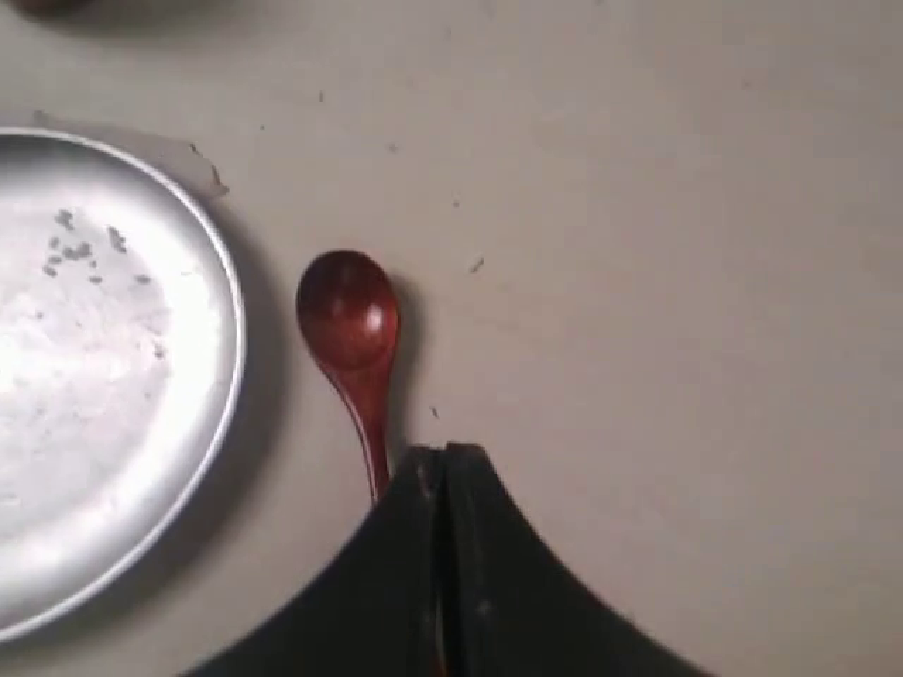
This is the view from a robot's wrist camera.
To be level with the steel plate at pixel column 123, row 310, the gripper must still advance 6.2 in.
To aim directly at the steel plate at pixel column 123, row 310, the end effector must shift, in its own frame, down.
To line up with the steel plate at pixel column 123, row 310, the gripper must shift left.
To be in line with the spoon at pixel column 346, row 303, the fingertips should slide 1.5 in to the left.
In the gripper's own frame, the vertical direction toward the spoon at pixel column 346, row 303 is down.
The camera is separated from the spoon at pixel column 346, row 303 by 10.8 in.
